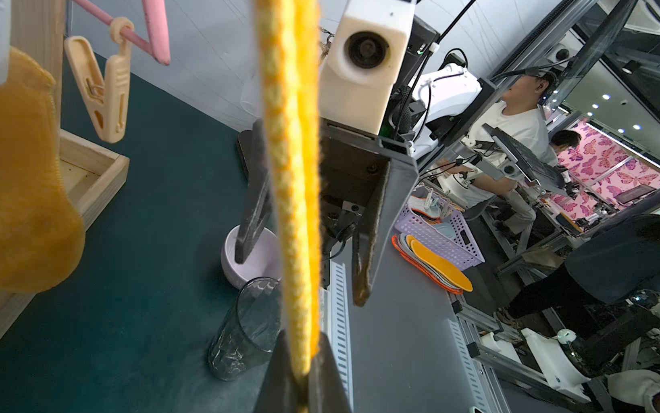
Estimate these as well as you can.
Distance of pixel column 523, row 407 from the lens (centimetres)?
73
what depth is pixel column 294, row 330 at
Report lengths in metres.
0.07
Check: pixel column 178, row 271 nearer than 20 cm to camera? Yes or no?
No
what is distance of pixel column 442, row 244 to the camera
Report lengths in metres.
0.90
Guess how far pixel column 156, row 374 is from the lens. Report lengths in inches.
13
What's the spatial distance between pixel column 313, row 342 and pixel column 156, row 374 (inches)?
14
